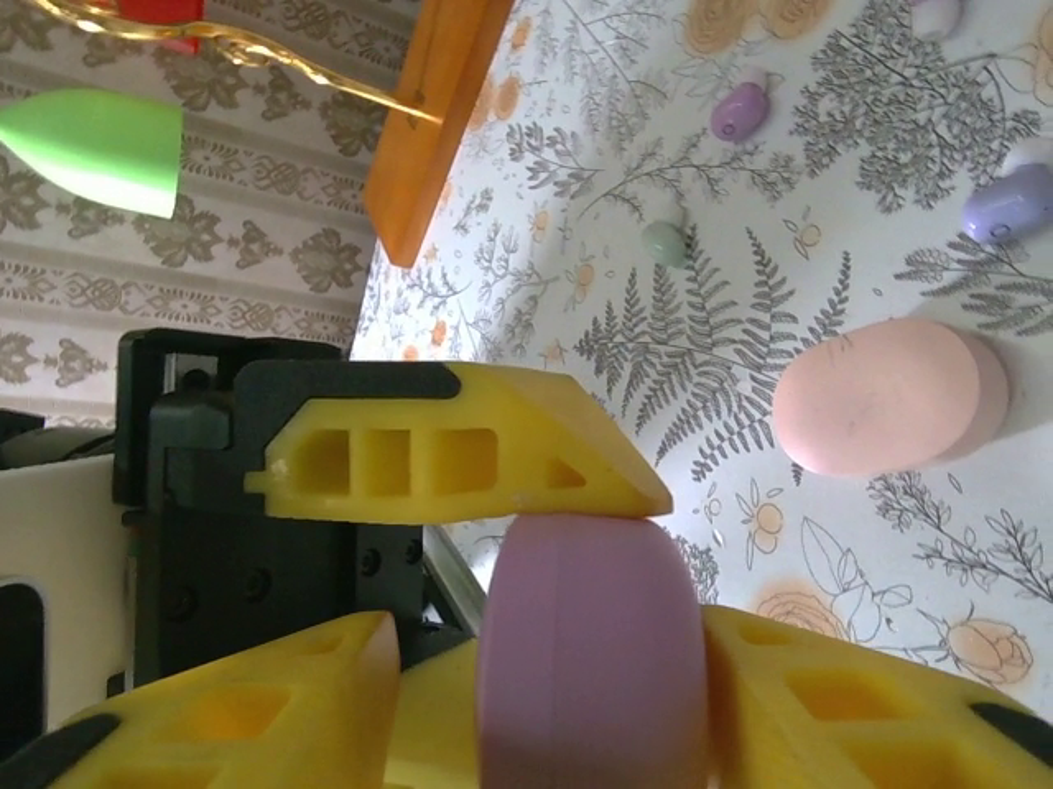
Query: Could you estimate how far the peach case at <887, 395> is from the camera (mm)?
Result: approximately 170 mm
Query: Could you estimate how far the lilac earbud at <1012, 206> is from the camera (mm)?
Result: approximately 161 mm
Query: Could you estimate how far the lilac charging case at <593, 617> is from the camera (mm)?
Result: approximately 76 mm
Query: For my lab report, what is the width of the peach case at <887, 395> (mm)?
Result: approximately 40 mm
